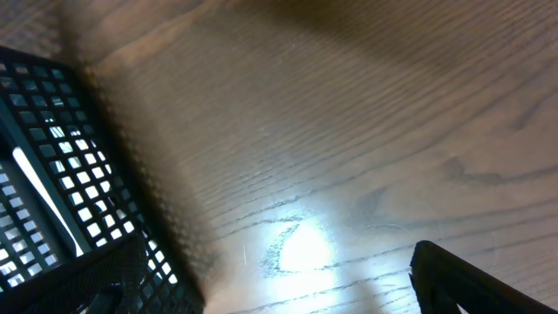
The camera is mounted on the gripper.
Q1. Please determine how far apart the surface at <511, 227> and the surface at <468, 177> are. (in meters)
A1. 0.05 m

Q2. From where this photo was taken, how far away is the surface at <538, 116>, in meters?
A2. 0.20 m

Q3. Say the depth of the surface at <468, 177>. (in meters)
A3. 0.21 m

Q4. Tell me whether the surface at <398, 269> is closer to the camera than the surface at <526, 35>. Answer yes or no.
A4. no

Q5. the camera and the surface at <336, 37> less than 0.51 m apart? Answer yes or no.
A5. yes

